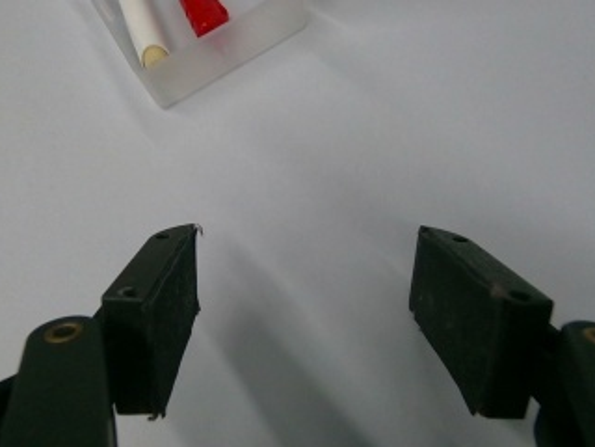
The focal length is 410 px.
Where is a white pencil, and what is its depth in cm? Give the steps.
Pixel: (145, 34)
Opposite edges: (130, 35), (158, 26)
Size in pixels = √((158 − 130)² + (35 − 26)²) = 29 px
Actual size ≈ 1.2 cm
Depth = focal length × actual size / size in pixels = 410 × 1.2 / 29 = 17.0 cm
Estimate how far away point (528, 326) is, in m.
0.064
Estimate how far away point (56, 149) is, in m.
0.163
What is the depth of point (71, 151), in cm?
16.1
